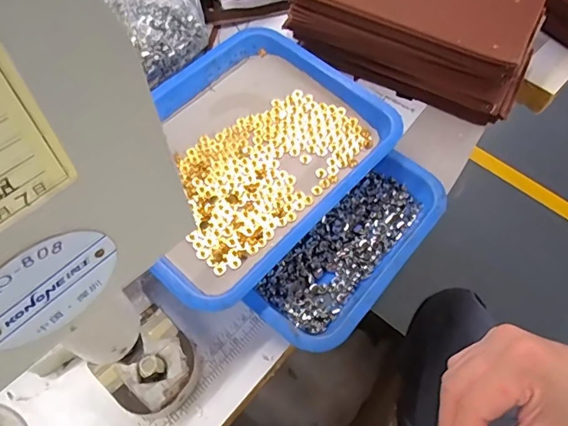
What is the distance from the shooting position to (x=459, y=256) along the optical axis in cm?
131.0

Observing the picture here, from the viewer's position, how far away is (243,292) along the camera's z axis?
0.37 meters

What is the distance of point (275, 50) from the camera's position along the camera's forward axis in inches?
20.01

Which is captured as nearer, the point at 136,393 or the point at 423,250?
the point at 136,393

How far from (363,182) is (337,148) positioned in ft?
0.15

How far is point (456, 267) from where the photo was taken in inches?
51.71

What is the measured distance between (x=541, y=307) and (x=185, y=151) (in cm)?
115.9

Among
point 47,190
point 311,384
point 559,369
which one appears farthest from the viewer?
point 311,384

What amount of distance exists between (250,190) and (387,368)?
47.7cm

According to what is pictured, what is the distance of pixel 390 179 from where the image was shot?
472 millimetres

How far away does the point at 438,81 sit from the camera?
500 mm

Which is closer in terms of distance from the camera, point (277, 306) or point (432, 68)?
point (277, 306)

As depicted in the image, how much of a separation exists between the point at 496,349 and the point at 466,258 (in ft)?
3.62

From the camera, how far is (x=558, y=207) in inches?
49.07

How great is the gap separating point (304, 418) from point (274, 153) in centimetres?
58.6

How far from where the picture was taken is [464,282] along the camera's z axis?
131.0 centimetres

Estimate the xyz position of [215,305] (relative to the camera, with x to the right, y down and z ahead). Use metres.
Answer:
(-0.055, 0.074, 0.364)

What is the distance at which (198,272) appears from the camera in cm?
40.0

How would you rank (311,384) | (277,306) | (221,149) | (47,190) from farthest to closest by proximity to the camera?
(311,384)
(221,149)
(277,306)
(47,190)

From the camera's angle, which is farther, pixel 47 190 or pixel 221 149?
pixel 221 149

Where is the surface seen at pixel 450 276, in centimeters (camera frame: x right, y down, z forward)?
(48.5, 18.5, 132.1)

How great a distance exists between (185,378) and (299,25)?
394 millimetres

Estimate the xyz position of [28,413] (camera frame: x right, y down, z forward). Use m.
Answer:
(-0.209, 0.164, 0.371)
